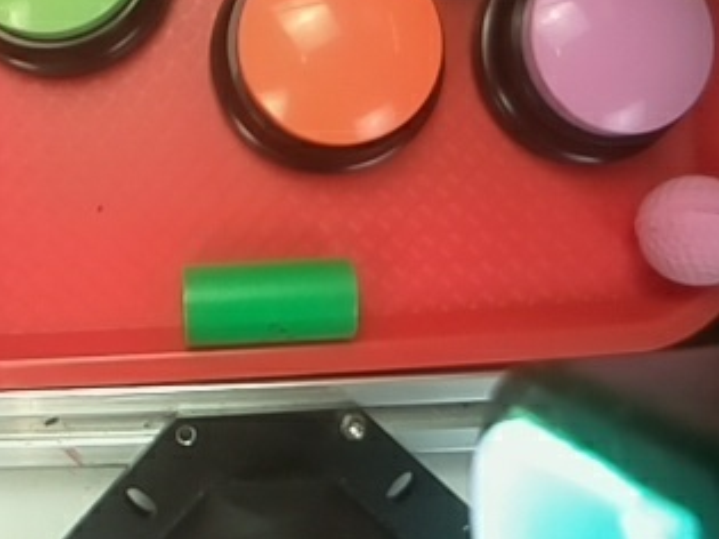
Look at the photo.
Query: Give me the range from the camera to point [245, 62]. Answer in cm. A rough figure will do.
Result: 25
Query: Camera-to-point [396, 67] range, in cm? A rough figure will do.
Result: 26
Query: What distance is point [423, 291] from the camera at, in cm? A rough figure will do.
Result: 30
